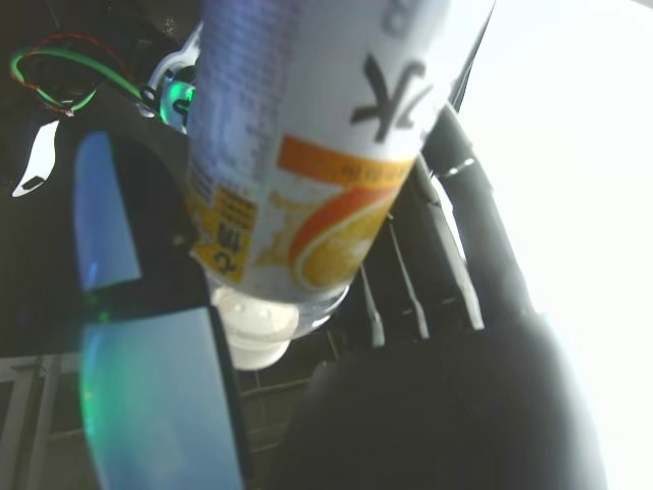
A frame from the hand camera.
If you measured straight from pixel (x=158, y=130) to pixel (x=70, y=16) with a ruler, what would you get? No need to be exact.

18 cm

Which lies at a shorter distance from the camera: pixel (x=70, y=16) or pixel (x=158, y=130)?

pixel (x=70, y=16)

